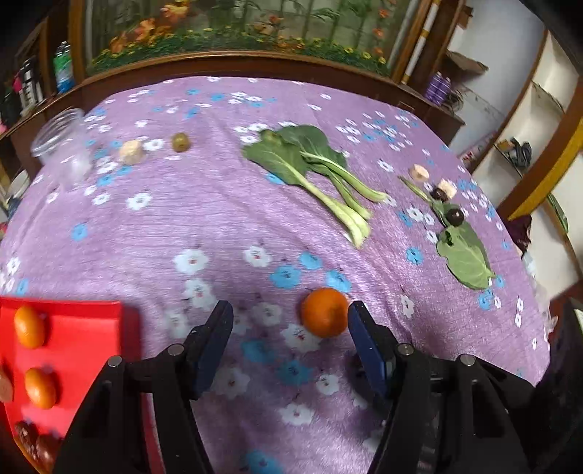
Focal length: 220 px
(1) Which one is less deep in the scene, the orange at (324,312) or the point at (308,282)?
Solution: the orange at (324,312)
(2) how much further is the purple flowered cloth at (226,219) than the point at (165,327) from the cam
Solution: 57 mm
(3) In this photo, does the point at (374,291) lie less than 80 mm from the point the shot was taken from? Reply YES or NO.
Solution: NO
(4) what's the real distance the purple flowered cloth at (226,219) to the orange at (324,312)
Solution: 112 mm
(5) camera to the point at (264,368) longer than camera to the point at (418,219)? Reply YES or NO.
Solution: NO
